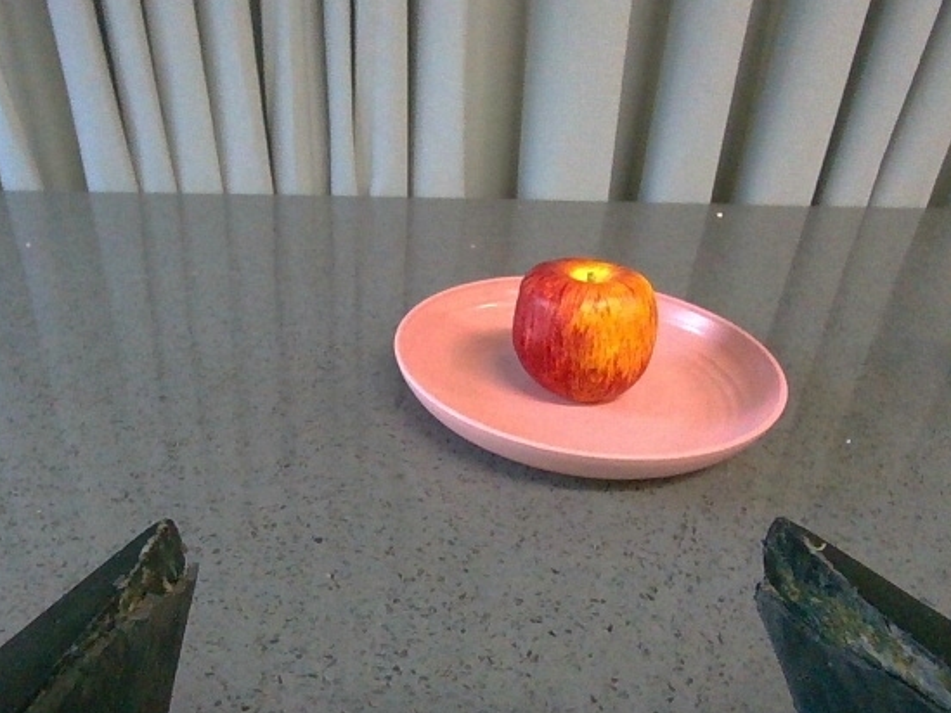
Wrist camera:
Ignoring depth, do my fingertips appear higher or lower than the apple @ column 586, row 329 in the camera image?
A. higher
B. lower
B
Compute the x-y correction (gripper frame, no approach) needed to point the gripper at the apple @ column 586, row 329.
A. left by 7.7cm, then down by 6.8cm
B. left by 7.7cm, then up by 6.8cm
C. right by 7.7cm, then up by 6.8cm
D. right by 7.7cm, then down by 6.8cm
D
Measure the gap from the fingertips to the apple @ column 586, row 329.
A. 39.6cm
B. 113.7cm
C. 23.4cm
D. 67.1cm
C
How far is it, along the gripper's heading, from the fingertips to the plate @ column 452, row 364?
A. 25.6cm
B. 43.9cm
A
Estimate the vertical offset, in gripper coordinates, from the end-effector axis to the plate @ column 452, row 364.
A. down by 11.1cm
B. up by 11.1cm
A
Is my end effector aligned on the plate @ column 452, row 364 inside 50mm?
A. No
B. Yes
A
